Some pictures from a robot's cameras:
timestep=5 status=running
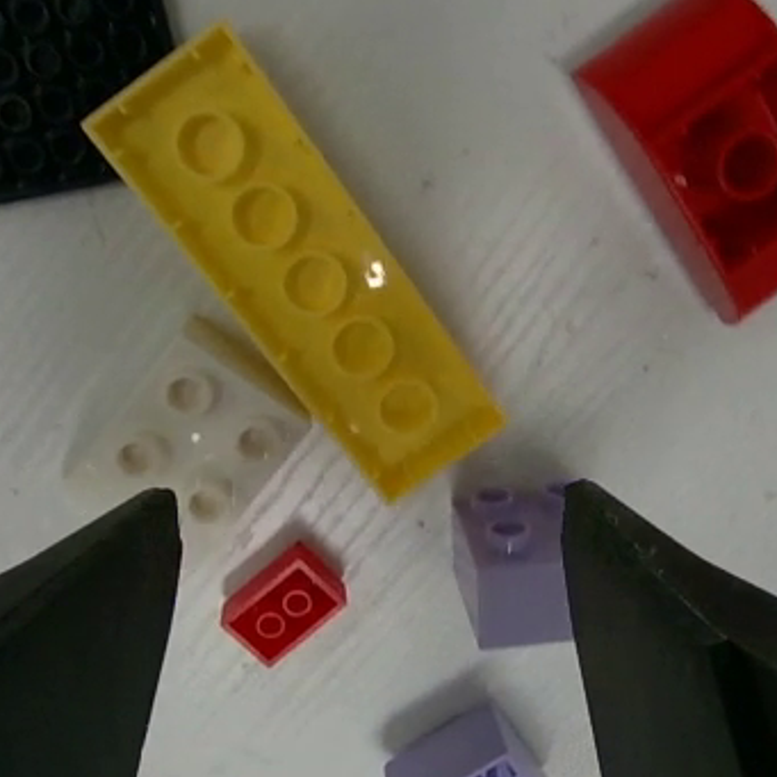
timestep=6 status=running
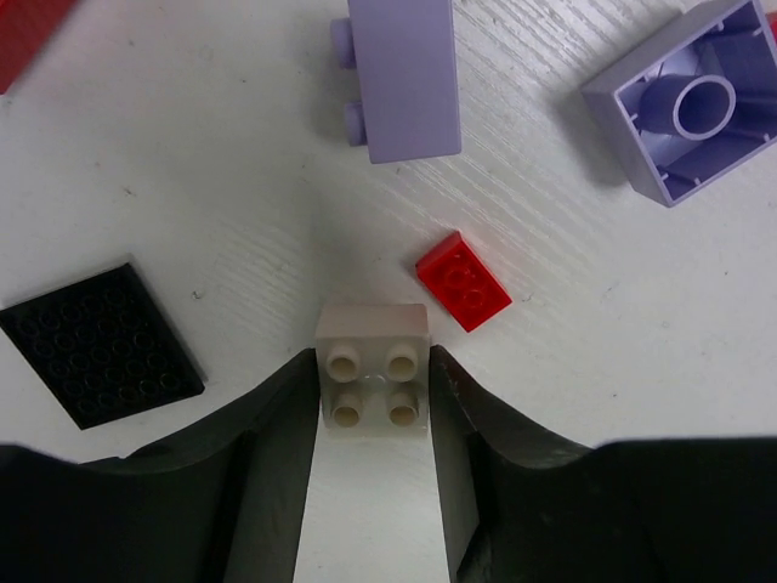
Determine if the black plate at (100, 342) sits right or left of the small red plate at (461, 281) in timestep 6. Left.
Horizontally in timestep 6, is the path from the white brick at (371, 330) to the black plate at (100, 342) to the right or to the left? Left.
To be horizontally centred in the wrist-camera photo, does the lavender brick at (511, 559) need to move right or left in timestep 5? Left.
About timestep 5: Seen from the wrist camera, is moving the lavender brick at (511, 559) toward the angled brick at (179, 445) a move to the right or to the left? Left.
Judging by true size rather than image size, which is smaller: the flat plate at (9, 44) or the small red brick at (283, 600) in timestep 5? The small red brick.
